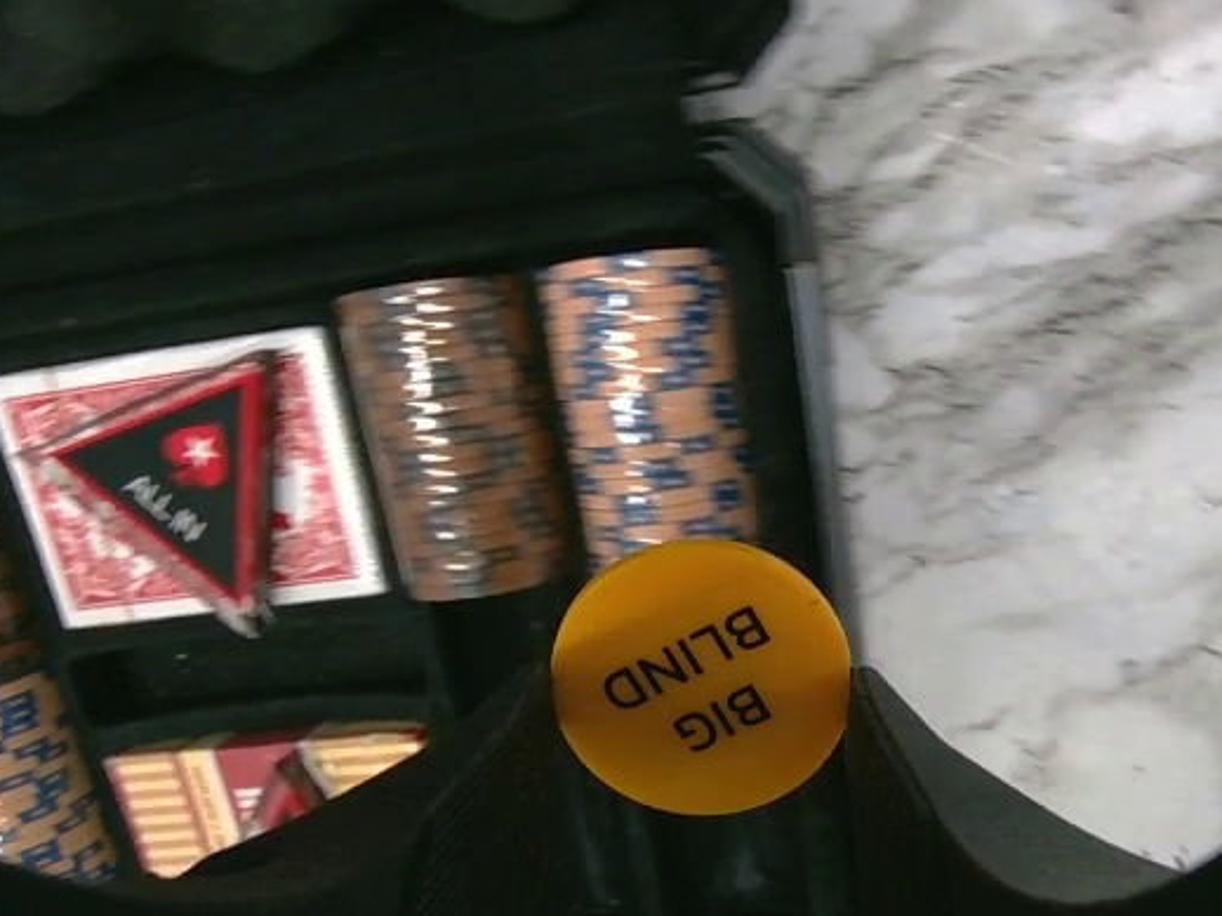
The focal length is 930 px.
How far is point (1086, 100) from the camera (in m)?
0.206
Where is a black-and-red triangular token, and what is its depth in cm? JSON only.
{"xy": [187, 476], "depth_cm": 21.6}
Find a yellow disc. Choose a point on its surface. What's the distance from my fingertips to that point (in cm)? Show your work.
Where the fingertips would meet: at (702, 688), depth ≈ 14.9 cm
Yellow disc: at (702, 674), depth ≈ 14.5 cm
Ahead = object depth - fingertip depth = 14.5 - 14.9 = -0.4 cm
Right of the fingertips ≈ 0.0 cm
Down from the fingertips ≈ -0.3 cm
Distance = sqrt(ahead^2 + right^2 + down^2) = sqrt((-0.4)^2 + 0.0^2 + (-0.3)^2) = 0.5 cm
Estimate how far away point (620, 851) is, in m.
0.244
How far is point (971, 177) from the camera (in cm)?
21.3
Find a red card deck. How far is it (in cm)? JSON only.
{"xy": [316, 505], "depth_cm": 22.2}
